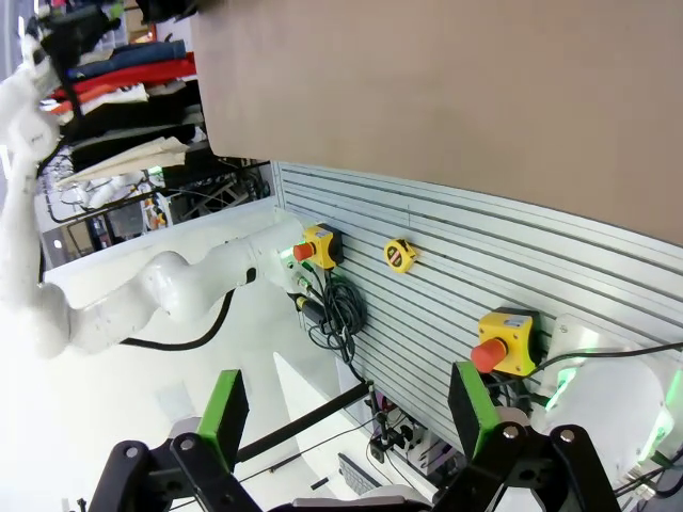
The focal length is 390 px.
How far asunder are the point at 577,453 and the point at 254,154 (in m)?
0.770

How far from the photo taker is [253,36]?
602 mm

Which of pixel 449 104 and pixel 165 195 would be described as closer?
pixel 449 104

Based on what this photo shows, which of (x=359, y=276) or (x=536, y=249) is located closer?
(x=536, y=249)

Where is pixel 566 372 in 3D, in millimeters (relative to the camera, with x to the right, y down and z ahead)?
(302, 148, 447)

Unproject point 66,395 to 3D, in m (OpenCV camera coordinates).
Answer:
(-1.216, 0.588, 1.350)

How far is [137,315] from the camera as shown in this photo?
2.529 feet

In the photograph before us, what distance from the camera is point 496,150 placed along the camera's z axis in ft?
1.066

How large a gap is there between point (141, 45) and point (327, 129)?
5.247ft

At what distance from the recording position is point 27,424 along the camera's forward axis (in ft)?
3.993

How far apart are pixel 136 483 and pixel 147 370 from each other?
69.65 inches

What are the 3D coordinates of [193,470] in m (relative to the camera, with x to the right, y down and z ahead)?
(-0.037, 0.052, 0.083)

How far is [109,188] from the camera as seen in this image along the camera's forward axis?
2.469 m

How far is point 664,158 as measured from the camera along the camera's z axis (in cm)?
19.9

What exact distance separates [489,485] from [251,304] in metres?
1.868

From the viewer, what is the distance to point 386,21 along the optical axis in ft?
1.194

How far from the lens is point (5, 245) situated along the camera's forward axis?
0.525m

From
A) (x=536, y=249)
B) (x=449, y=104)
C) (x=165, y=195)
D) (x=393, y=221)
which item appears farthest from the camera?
(x=165, y=195)

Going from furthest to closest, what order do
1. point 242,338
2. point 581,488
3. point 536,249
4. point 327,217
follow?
point 242,338
point 327,217
point 536,249
point 581,488

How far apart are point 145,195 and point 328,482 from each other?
6.288 feet

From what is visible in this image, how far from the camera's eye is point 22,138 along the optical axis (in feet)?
1.644

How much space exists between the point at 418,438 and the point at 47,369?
1.529m

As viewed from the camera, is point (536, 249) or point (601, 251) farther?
point (536, 249)
